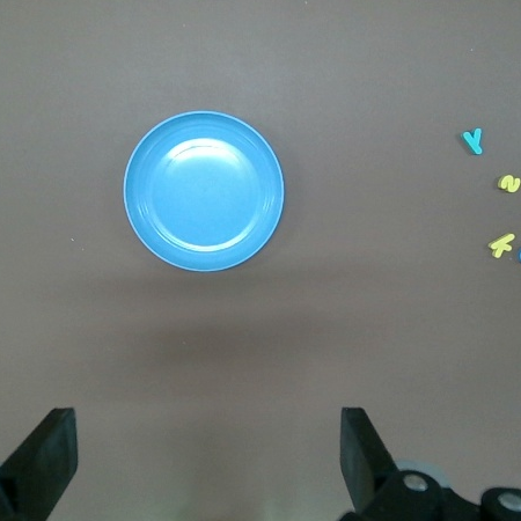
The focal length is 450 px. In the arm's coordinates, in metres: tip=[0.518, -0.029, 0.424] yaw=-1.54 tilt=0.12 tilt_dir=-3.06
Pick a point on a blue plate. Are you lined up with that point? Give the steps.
Blue plate: at (203, 178)
Going straight down, the gripper lands at: (228, 228)
Error right in the picture ≈ -0.030 m
Error up in the picture ≈ 0.064 m
Picture right, in the arm's axes = (cos(yaw), sin(yaw)) = (cos(-1.54), sin(-1.54)) = (0.031, -1.000)
Picture up, in the arm's axes = (-sin(yaw), cos(yaw)) = (1.000, 0.031)
Move = error right * picture right + error up * picture up = -0.030 * (0.031, -1.000) + 0.064 * (1.000, 0.031) = (0.063, 0.032) m
Target = tip + move = (0.518, -0.029) + (0.063, 0.032) = (0.581, 0.003) m
Length of the move = sqrt(0.063^2 + 0.032^2) = 0.071 m
Lined up (within 0.02 m)? 0.071 >= 0.02, so no
